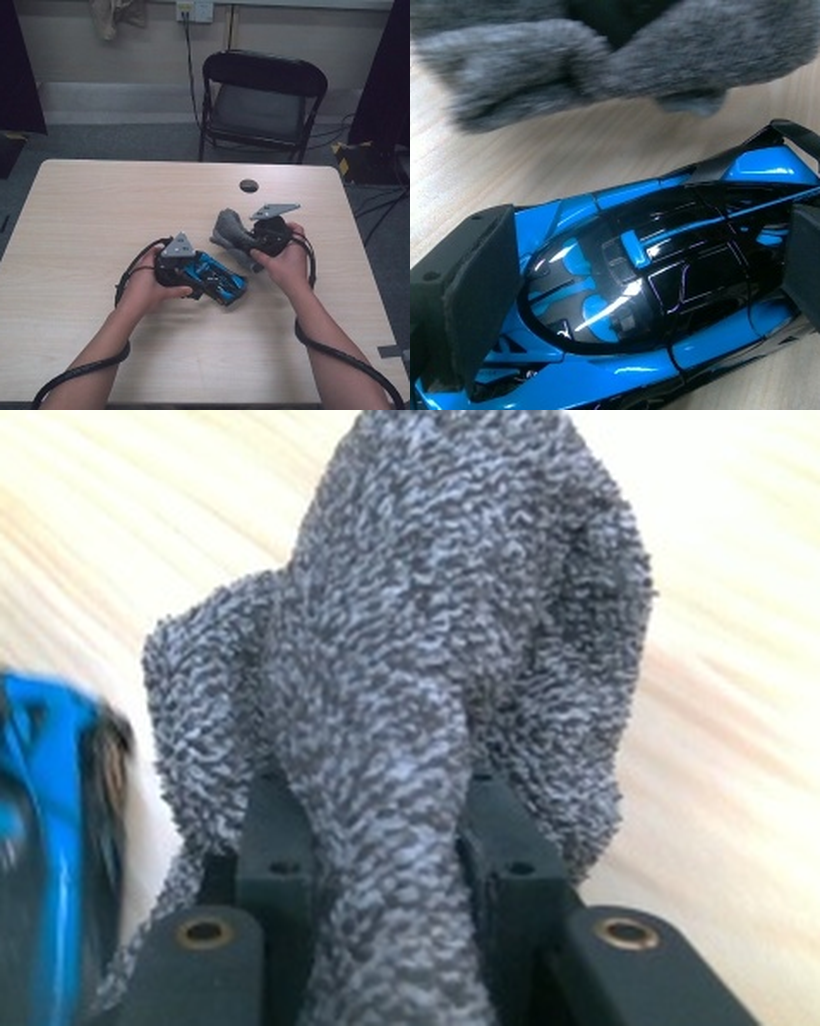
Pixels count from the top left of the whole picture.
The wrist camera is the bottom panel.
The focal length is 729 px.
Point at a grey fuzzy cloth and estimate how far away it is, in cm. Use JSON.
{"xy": [437, 675], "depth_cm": 7.6}
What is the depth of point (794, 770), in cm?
17.2
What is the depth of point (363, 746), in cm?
7.4
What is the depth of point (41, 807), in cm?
14.9
